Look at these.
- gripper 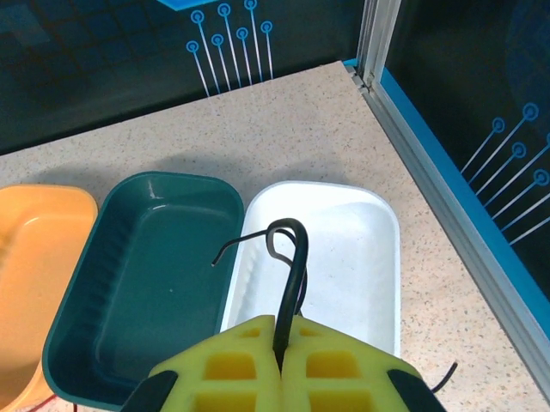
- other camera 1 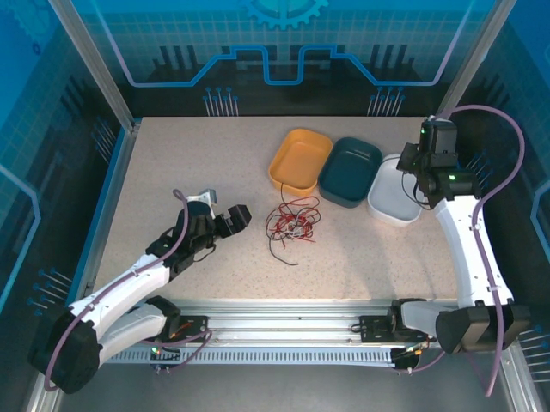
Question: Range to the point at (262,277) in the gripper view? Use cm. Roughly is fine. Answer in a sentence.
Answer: The estimated depth of the point at (262,277) in the gripper view from the camera is 40 cm.

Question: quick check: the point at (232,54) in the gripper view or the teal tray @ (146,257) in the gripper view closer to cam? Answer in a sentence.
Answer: Looking at the point at (232,54) in the gripper view and the teal tray @ (146,257) in the gripper view, the camera sits closer to the teal tray @ (146,257) in the gripper view.

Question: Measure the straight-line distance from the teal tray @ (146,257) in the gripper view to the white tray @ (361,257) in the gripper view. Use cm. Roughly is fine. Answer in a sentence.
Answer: From the teal tray @ (146,257) in the gripper view to the white tray @ (361,257) in the gripper view it is 26 cm.

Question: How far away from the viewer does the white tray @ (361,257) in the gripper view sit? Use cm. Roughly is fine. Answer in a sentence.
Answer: From where the picture was taken, the white tray @ (361,257) in the gripper view is about 40 cm away.

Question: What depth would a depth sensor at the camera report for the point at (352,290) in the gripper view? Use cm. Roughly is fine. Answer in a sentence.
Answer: From the lens, the point at (352,290) in the gripper view is about 38 cm away.

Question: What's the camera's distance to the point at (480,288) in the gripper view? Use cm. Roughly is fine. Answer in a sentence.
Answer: The depth at the point at (480,288) in the gripper view is 39 cm.

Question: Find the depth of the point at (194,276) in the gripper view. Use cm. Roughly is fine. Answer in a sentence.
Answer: From where the picture was taken, the point at (194,276) in the gripper view is about 40 cm away.

